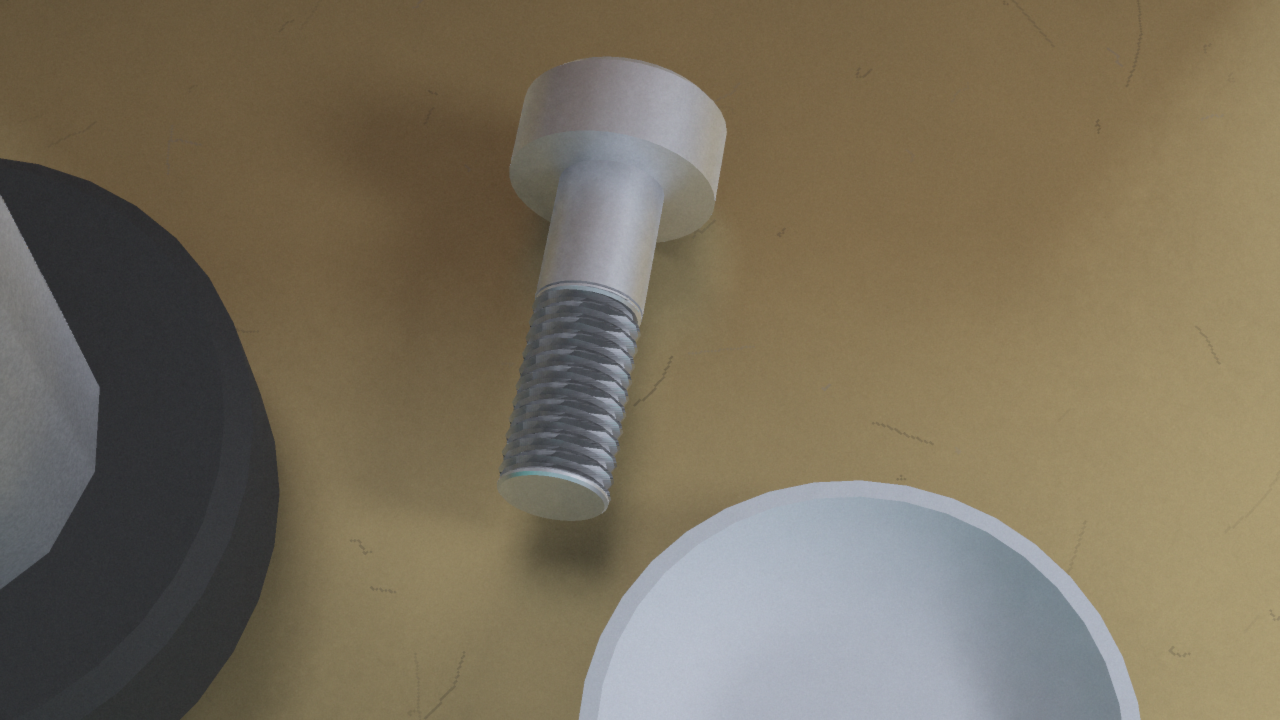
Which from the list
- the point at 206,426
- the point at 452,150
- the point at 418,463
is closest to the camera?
the point at 206,426

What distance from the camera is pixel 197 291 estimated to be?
15.05 inches

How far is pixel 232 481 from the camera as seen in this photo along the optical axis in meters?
0.367

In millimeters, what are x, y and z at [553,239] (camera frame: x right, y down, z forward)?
(-15, -21, 396)

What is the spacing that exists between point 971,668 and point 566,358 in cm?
8.7

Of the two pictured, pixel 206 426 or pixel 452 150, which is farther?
pixel 452 150

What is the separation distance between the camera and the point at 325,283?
1.384 feet

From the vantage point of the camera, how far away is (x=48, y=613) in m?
0.355

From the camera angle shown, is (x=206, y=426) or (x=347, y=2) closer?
(x=206, y=426)

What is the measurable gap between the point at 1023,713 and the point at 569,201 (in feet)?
0.389

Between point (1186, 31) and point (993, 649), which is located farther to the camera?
point (1186, 31)

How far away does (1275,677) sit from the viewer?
382 millimetres

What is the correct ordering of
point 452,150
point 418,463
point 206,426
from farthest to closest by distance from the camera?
1. point 452,150
2. point 418,463
3. point 206,426

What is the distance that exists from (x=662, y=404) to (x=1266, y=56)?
0.463ft

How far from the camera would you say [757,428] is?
406 mm

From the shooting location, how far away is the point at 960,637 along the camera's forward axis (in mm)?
381

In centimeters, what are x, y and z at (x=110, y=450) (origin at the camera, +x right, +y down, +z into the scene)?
(-8.7, 1.5, 36.8)

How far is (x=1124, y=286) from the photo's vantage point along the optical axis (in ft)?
1.371

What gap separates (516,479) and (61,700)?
81 millimetres

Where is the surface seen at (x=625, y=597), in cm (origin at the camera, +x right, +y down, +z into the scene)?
(-0.2, 3.9, 37.0)

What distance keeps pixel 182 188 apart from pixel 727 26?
0.112m

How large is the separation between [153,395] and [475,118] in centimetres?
9.8

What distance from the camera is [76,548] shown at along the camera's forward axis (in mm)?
360
